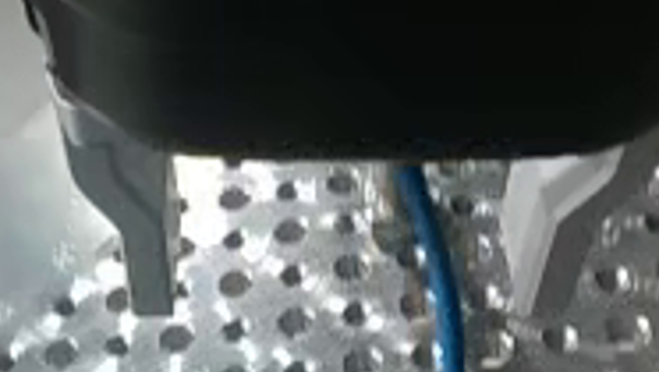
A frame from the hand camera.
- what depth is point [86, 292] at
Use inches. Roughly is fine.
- 10 inches
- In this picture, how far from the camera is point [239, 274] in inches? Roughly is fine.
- 10 inches
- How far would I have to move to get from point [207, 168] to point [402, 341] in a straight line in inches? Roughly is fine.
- 3 inches
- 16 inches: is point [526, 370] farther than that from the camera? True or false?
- false
